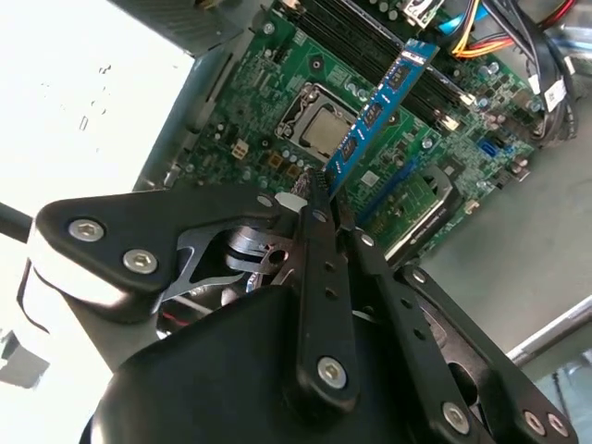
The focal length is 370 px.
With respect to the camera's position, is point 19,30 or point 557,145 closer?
point 19,30

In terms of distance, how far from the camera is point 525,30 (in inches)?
8.29

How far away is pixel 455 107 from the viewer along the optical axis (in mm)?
279

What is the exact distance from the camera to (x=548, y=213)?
10.67 inches

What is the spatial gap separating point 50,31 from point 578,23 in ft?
0.903

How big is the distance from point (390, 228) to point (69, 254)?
24.8 centimetres

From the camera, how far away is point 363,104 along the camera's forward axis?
11.49 inches

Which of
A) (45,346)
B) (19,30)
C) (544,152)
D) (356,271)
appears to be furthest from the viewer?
(544,152)

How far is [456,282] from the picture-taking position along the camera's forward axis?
0.318 metres

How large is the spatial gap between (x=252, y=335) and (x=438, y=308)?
6.4 centimetres

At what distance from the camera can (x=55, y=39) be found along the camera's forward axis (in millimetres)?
142

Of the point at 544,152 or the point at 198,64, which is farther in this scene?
the point at 544,152

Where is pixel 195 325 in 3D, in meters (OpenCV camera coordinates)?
(-0.019, 0.021, 0.071)

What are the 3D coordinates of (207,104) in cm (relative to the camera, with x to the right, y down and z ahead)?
(-7.0, -9.2, 29.4)

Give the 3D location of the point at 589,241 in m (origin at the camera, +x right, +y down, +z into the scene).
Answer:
(0.190, 0.015, 0.233)

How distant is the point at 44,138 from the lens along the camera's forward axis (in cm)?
16.2

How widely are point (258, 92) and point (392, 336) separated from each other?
244mm

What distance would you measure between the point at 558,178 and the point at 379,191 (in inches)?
5.35

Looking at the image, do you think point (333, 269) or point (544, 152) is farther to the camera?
point (544, 152)

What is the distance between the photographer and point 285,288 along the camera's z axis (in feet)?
0.300

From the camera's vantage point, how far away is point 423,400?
7.0 centimetres

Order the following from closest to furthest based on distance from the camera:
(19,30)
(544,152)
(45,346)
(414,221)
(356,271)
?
(45,346) < (356,271) < (19,30) < (414,221) < (544,152)

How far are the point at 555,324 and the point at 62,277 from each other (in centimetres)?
24.4
